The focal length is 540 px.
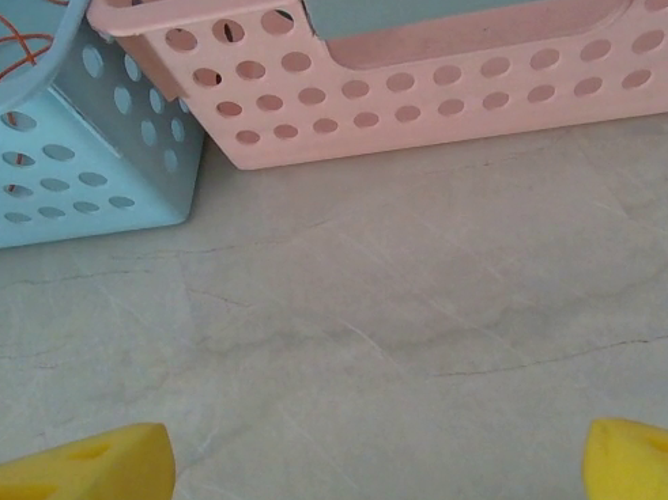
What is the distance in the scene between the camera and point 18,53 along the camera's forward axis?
302mm

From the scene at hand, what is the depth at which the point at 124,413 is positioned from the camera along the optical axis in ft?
0.597

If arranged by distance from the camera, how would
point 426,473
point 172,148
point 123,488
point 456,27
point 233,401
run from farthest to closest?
1. point 456,27
2. point 172,148
3. point 233,401
4. point 426,473
5. point 123,488

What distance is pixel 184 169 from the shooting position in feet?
0.673

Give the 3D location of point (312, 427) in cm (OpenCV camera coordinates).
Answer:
(-0.6, 5.4, 16.2)

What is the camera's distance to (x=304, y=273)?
189 millimetres

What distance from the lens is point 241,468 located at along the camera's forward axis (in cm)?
16.2

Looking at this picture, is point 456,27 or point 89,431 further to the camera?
point 456,27

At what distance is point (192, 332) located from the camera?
19.0 centimetres

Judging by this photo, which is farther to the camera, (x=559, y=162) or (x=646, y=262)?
(x=559, y=162)

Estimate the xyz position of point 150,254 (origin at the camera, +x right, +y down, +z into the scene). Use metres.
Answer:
(-0.071, 0.002, 0.212)

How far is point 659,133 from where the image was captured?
176 mm

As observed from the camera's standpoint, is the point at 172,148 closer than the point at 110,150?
No

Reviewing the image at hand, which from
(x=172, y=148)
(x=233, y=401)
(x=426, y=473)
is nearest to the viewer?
(x=426, y=473)

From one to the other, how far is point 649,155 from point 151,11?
16.1cm

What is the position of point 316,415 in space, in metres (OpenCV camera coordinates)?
(-0.005, 0.050, 0.164)

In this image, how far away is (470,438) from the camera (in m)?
0.148

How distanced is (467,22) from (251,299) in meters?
0.145

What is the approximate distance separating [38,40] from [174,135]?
16.3cm

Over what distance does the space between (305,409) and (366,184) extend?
84 mm

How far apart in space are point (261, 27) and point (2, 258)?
164mm

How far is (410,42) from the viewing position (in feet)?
0.735

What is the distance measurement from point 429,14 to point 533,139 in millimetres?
80
